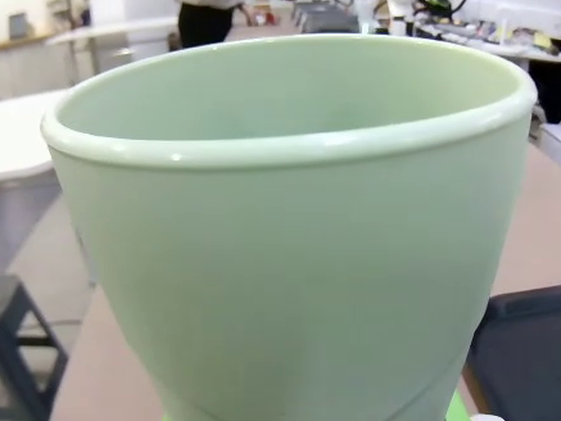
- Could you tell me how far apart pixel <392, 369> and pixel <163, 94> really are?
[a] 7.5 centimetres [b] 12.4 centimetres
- a
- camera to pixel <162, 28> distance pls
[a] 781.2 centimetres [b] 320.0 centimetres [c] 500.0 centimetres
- b
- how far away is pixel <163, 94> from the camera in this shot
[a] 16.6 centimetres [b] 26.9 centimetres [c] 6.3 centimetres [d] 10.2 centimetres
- d
